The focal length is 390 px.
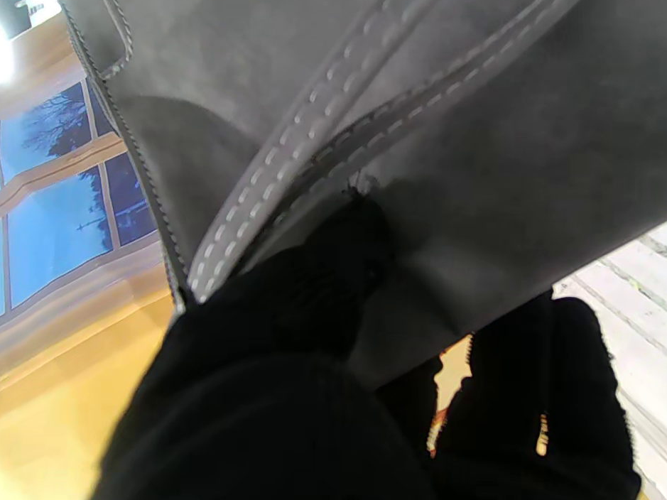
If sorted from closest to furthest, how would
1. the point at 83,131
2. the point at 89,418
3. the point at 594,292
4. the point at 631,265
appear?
the point at 631,265, the point at 594,292, the point at 89,418, the point at 83,131

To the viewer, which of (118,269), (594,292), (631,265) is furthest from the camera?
(118,269)

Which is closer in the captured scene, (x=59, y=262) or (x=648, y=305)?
(x=648, y=305)

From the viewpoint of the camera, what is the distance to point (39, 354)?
1.987ft

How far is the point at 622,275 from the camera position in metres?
0.249

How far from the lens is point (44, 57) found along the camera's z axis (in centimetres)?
103.1

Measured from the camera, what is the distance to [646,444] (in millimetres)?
348

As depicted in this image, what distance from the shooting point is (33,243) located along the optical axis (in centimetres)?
72.8

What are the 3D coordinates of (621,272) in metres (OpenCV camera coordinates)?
(0.195, 0.015, 0.247)

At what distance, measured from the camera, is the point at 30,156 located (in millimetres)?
857

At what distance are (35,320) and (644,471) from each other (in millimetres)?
847

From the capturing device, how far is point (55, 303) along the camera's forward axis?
64.4 centimetres

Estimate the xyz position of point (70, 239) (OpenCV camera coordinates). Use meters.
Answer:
(-0.460, -0.018, 0.712)

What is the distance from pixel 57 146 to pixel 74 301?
40.6cm

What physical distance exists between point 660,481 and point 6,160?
4.012 ft

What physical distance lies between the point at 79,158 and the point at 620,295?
0.931 metres

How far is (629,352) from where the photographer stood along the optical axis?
0.291 meters

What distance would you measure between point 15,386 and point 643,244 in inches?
30.46

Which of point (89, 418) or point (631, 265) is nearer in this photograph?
point (631, 265)

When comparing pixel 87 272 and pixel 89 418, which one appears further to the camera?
pixel 87 272

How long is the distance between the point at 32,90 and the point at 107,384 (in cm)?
81.2

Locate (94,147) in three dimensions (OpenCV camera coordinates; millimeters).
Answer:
(-484, -209, 824)

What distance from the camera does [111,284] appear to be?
63.4 cm
